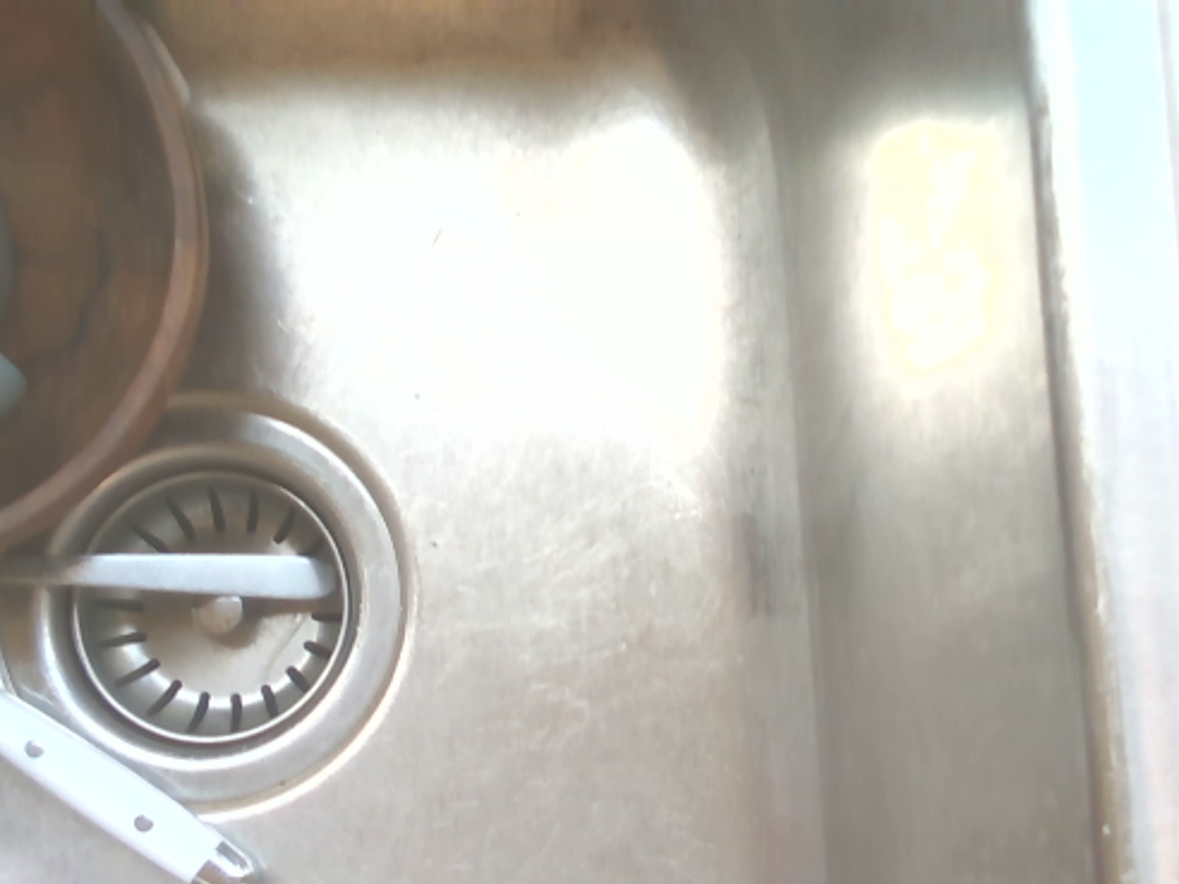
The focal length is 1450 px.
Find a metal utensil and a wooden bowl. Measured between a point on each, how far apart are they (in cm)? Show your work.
Metal utensil: pixel (123, 803), depth ≈ 38.8 cm
Wooden bowl: pixel (53, 89), depth ≈ 39.0 cm
Difference in the image plane ≈ 19.1 cm
Depth difference = 39.0 − 38.8 = 0.2 cm
Distance = √(difference in the image plane² + depth difference²) = √(19.1² + 0.2²) = 19.1 cm
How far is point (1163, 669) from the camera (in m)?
0.230
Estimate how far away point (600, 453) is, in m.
0.398
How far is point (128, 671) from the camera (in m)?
0.400
